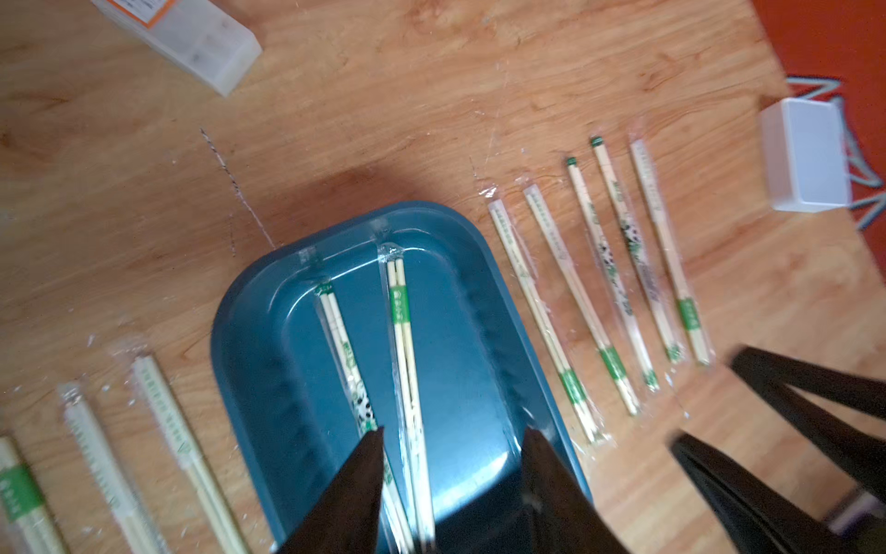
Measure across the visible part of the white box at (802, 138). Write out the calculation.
Physical span ≈ 11.0 cm
Edge pixels: (798, 98), (812, 212)
Apparent span = √((812 - 798)² + (212 - 98)²) = 115 px
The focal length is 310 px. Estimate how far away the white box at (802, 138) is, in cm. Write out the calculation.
Depth = focal length × physical span / apparent span = 310 × 11.0 / 115 = 29.7 cm
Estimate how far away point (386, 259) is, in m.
0.239
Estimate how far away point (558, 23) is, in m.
0.297
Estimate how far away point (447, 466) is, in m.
0.234
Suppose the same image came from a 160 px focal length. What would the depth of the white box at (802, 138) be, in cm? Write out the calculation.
Depth = focal length × physical span / apparent span = 160 × 11.0 / 115 = 15.3 cm
